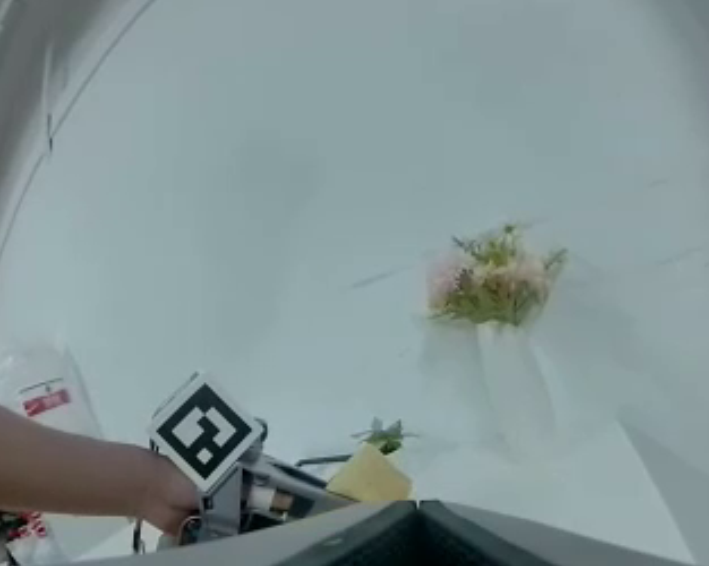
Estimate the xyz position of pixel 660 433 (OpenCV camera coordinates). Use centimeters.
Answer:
(45.4, 21.9, 35.2)

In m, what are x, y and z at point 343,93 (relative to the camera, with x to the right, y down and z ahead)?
(-0.029, -0.340, 0.597)

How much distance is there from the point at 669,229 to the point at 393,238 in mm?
420

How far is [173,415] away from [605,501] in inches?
15.91

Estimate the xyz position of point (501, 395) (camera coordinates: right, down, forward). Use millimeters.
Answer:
(179, 137, 377)

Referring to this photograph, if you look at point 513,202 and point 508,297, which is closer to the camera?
point 508,297

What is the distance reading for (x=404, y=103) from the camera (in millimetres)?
542

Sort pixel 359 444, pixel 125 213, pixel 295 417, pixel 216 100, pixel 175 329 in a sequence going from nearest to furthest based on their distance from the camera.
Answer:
pixel 359 444
pixel 295 417
pixel 216 100
pixel 175 329
pixel 125 213

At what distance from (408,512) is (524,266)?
34.3cm

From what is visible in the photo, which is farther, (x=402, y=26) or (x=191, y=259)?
(x=191, y=259)

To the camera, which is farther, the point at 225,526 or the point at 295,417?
the point at 295,417

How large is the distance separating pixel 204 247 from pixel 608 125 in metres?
0.797

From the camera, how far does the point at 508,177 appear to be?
1.531ft

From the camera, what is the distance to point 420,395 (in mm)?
536

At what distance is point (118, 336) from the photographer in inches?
39.15

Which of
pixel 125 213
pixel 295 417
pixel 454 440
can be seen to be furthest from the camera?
pixel 125 213

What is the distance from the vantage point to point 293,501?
24.6 centimetres

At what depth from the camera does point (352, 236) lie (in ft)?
1.933

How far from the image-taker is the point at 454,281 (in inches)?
15.14

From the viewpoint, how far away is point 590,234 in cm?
41.2

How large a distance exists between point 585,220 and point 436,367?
1.054 ft

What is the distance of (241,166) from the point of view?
2.330 ft

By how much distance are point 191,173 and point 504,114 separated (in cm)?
67.9
